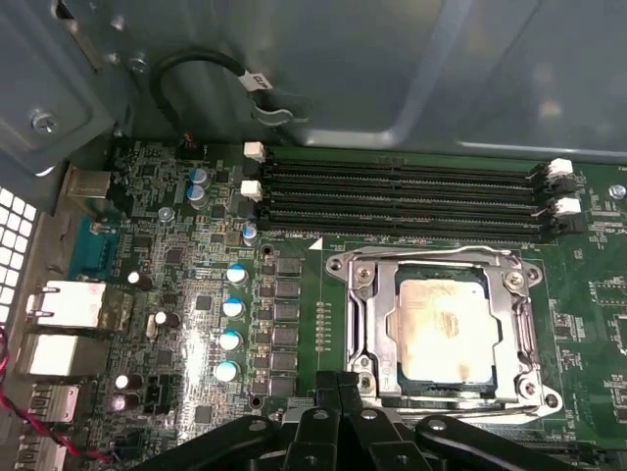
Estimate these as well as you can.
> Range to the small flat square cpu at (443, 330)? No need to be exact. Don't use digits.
seventeen centimetres
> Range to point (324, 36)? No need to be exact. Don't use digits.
fourteen centimetres
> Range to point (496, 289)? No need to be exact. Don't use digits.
seventeen centimetres
